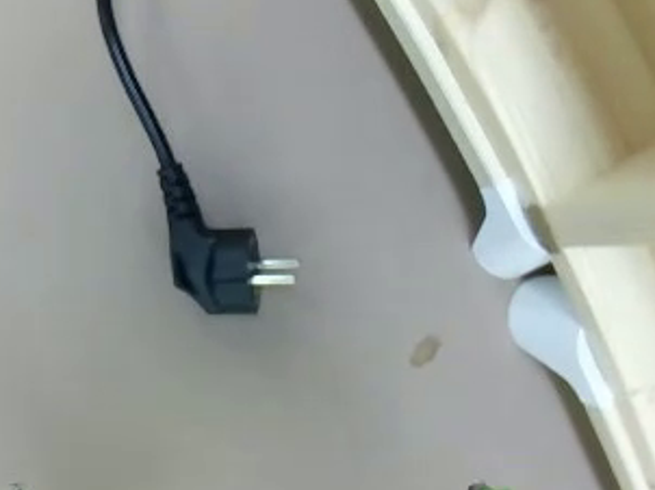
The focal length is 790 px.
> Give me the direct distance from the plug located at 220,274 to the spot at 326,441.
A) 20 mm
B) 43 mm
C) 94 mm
C
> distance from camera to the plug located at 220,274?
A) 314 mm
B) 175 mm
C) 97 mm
A
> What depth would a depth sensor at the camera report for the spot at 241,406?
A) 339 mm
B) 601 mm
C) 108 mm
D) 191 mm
A
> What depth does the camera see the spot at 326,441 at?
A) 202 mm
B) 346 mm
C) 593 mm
B
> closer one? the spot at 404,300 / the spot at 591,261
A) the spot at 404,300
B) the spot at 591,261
B
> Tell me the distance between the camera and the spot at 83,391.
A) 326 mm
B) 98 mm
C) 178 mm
A
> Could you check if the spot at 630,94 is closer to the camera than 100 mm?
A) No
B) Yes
A
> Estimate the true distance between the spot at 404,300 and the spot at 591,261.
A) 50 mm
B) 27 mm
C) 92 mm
C
